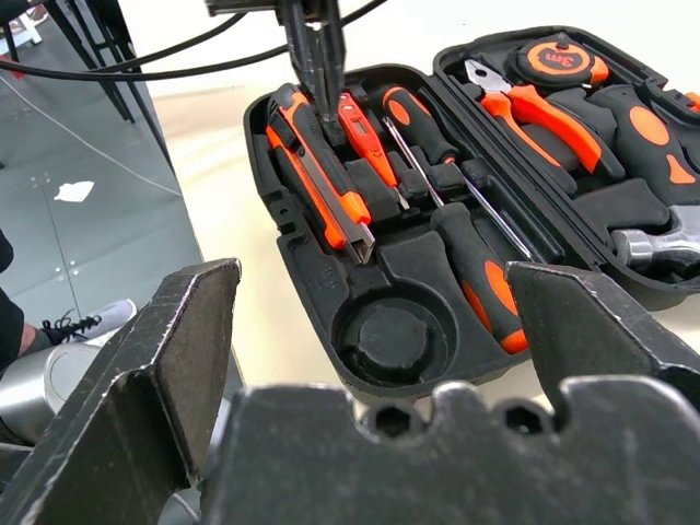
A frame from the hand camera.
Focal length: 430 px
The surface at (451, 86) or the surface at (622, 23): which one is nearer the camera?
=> It looks like the surface at (451, 86) is nearer.
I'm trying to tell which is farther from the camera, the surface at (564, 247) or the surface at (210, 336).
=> The surface at (564, 247) is more distant.
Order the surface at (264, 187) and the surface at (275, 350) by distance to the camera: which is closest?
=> The surface at (275, 350) is nearer the lens.
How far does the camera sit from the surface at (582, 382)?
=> That's 0.056 m.
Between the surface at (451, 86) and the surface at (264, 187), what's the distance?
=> 0.154 m
